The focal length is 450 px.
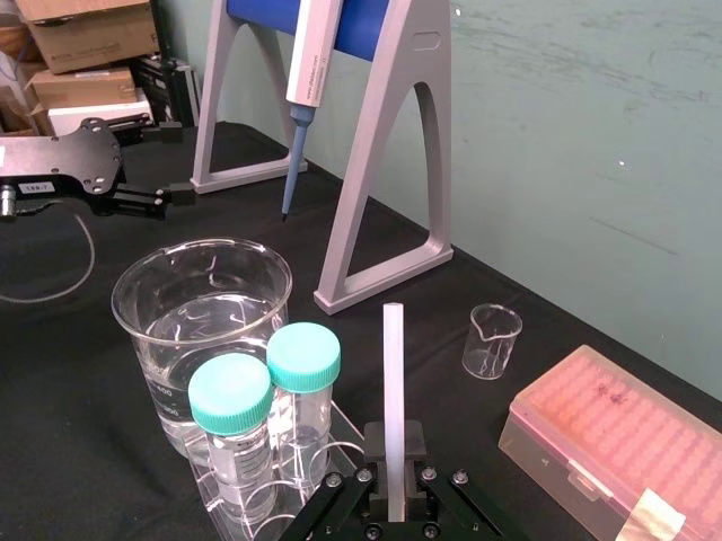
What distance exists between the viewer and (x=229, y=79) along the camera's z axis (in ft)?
4.554

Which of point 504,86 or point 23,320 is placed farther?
point 504,86

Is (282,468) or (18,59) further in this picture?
(18,59)

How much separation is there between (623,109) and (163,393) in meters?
0.607

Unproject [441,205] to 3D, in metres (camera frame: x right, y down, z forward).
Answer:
(0.075, -0.071, 0.437)

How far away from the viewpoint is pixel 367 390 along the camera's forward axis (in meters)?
0.343

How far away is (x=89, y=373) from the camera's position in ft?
1.105

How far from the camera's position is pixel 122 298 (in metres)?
0.233

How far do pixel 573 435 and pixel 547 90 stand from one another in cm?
52.8

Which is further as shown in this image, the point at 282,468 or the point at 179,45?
the point at 179,45

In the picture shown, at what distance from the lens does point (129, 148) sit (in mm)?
680

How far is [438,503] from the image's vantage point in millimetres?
140

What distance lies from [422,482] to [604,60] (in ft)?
1.979

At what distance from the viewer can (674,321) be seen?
1.987ft

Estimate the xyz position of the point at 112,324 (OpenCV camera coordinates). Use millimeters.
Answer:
(-218, 40, 380)

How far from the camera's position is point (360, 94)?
2.982ft

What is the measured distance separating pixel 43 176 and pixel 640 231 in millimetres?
668
